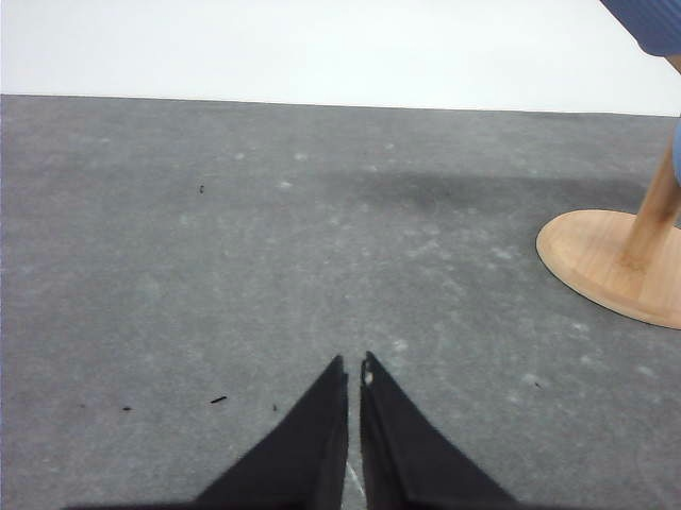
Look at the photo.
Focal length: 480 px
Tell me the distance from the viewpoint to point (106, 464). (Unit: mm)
217
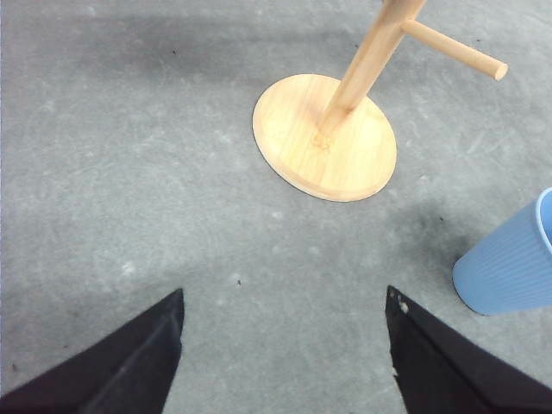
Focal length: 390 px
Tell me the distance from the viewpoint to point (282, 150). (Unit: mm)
364
